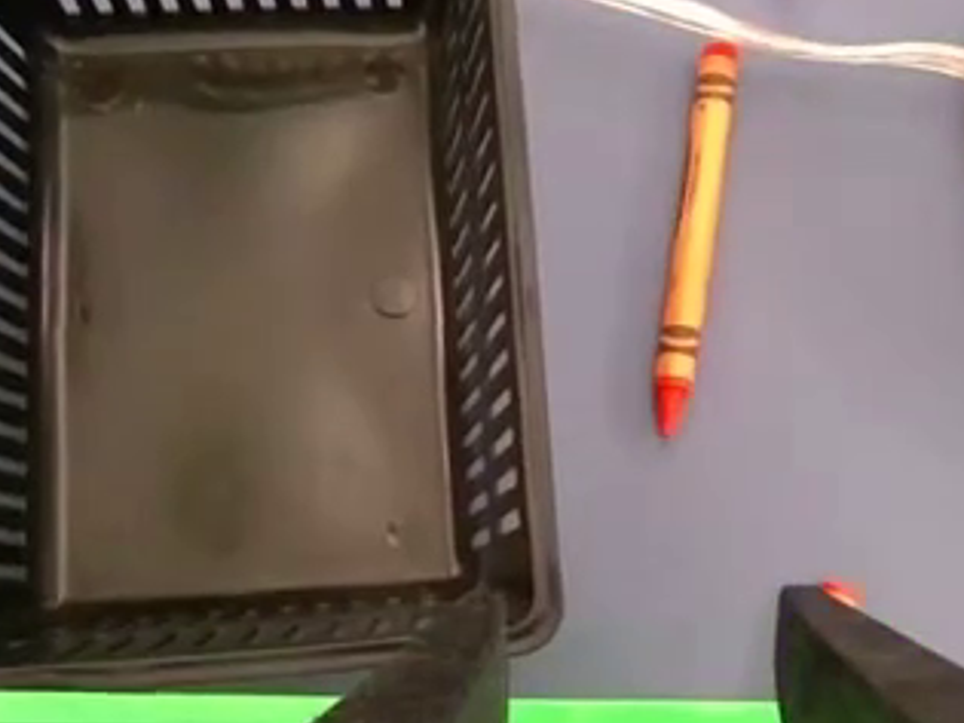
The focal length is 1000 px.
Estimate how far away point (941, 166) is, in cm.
23.6
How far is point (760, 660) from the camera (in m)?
0.213
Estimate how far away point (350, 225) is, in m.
0.219
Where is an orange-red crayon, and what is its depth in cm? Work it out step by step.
Position in the image: (687, 298)
Endpoints: (666, 437), (722, 42)
Span in pixels = sqrt((722 - 666)^2 + (437 - 42)^2) = 399 px
Real span ≈ 9.3 cm
Depth = focal length * real span / span in pixels = 1000 * 9.3 / 399 = 23.3 cm
